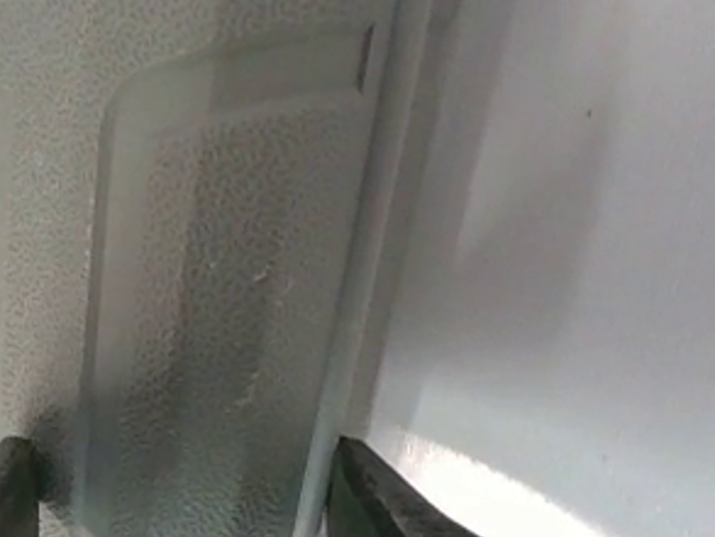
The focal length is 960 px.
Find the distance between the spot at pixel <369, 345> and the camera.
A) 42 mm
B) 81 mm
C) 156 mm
C
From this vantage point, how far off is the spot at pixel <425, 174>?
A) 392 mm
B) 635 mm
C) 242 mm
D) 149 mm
D
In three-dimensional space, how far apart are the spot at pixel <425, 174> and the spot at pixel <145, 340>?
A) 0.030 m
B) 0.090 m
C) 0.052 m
C
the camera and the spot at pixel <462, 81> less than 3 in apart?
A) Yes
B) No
B
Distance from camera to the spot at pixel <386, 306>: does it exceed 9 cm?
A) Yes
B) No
A
